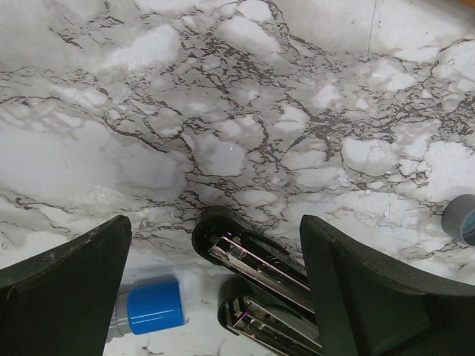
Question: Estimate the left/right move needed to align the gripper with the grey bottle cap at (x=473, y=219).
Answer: right: 18 cm

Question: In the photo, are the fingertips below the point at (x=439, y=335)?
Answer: nope

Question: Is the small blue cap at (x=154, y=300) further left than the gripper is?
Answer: yep

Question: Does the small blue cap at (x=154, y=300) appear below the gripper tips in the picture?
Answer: yep

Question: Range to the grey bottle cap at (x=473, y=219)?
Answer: 22 cm

